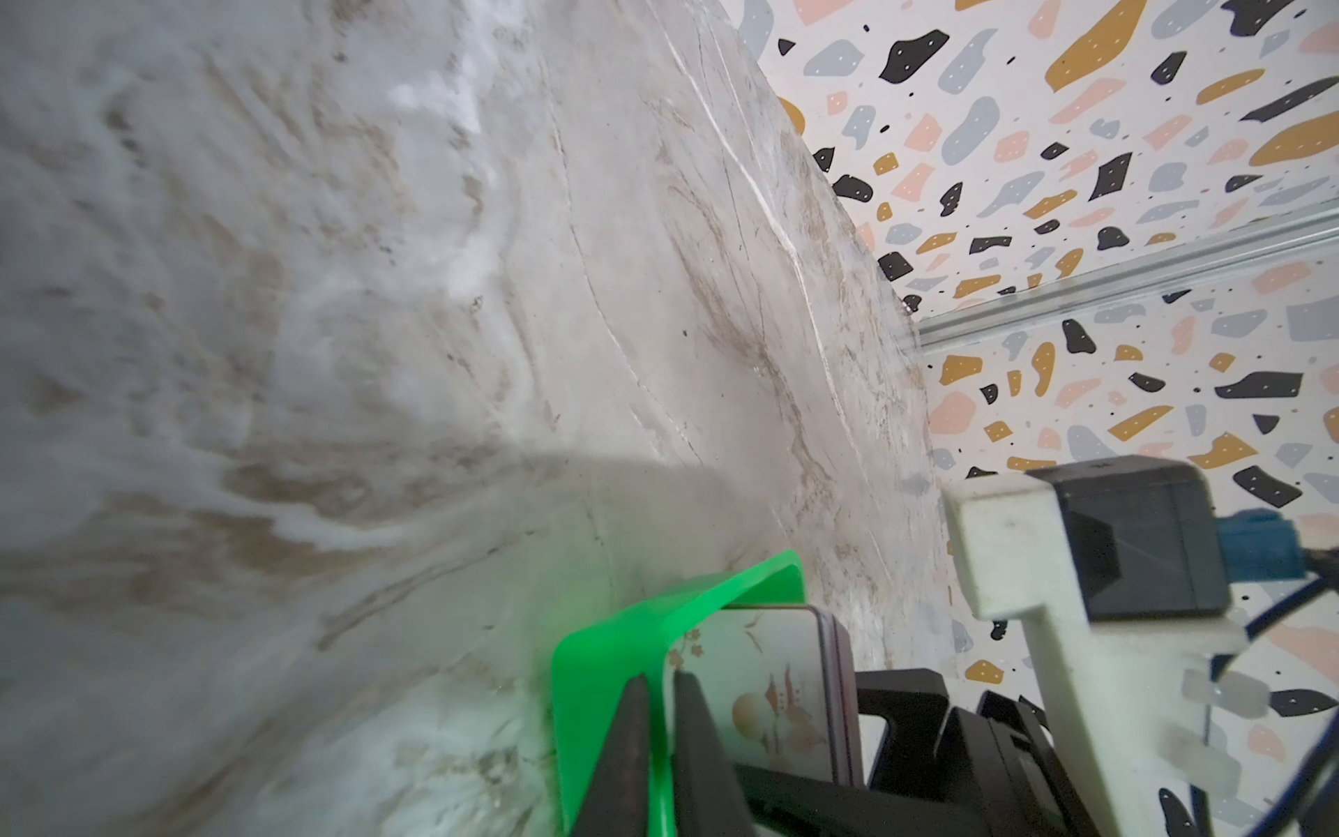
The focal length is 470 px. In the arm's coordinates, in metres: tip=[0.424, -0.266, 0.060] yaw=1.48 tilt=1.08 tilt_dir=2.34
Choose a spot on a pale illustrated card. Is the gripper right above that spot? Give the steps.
Pale illustrated card: at (768, 696)
Where the gripper would land: (514, 681)
Error right in the picture ≈ 0.045 m
Error up in the picture ≈ -0.004 m
Picture right, in the arm's axes = (cos(yaw), sin(yaw)) = (cos(1.48), sin(1.48)) = (0.091, 0.996)
Picture up, in the arm's axes = (-sin(yaw), cos(yaw)) = (-0.996, 0.091)
Move = error right × picture right + error up × picture up = 0.045 × (0.091, 0.996) + (-0.004) × (-0.996, 0.091) = (0.008, 0.044) m
New position = tip + move = (0.424, -0.266) + (0.008, 0.044) = (0.432, -0.222) m
Distance to move = √(0.008² + 0.044²) = 0.045 m
Lined up (within 0.02 m)? 0.045 ≥ 0.02, so no
